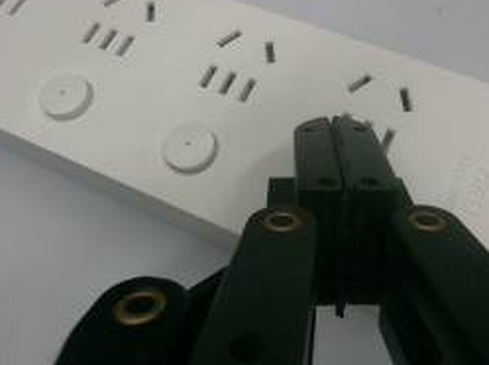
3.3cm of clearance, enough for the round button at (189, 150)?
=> yep
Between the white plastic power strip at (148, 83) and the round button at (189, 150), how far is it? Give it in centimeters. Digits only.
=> 2.7
